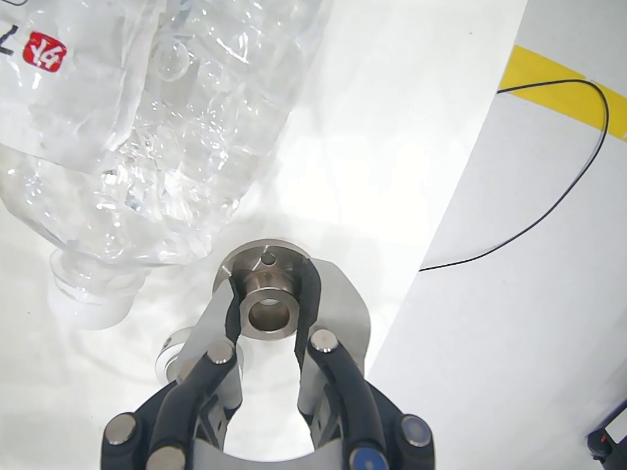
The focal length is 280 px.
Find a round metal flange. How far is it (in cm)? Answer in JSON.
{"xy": [263, 269], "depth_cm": 12.5}
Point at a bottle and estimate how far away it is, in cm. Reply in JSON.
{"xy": [138, 208], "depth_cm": 8.4}
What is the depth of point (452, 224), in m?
0.71
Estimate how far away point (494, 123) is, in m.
0.60
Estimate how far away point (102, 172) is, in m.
0.07
